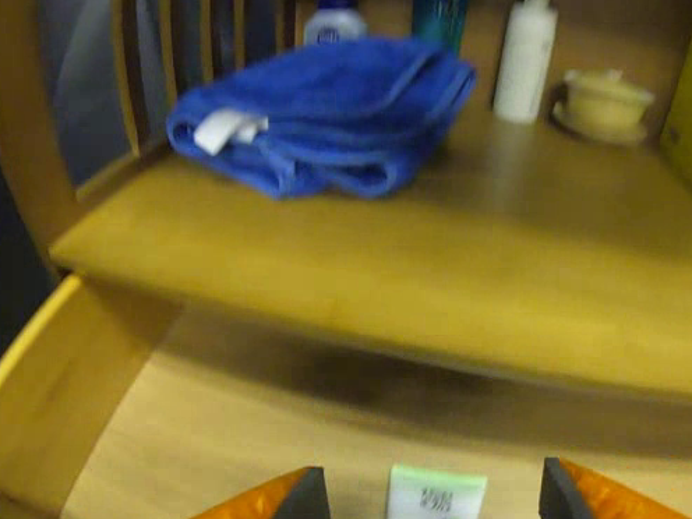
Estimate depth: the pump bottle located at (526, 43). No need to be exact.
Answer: 15 inches
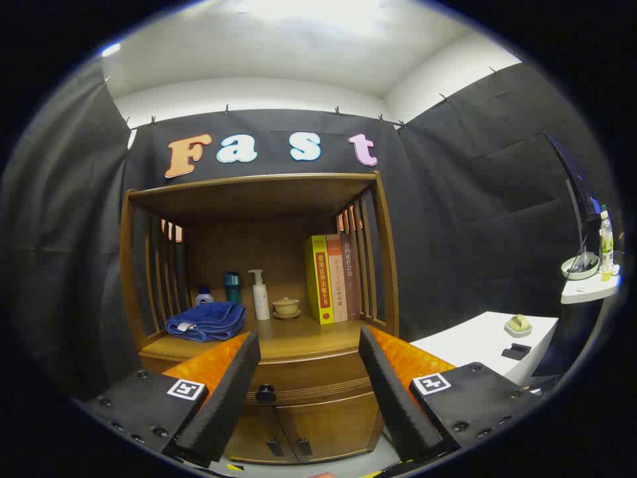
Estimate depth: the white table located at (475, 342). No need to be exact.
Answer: 18 inches
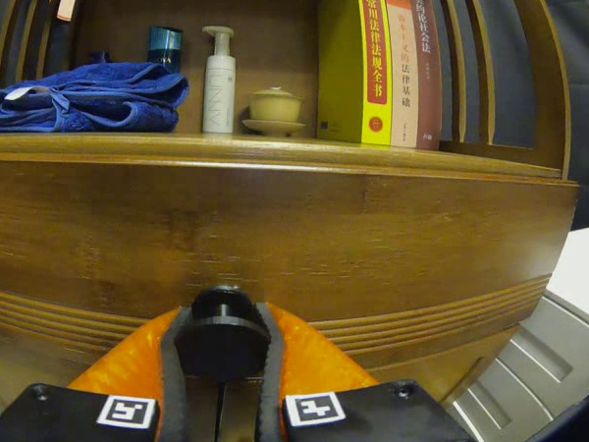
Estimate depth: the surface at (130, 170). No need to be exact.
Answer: 5 inches
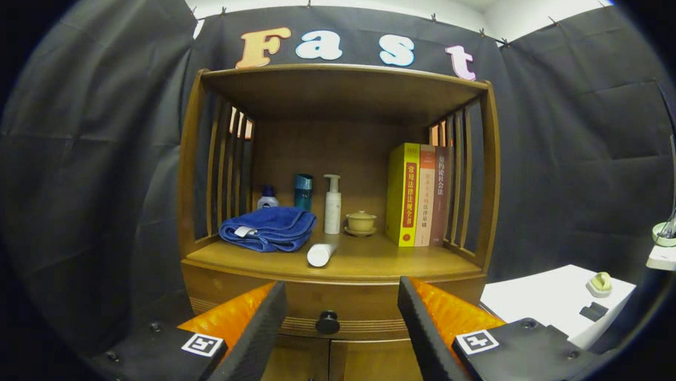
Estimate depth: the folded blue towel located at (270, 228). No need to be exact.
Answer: 20 inches
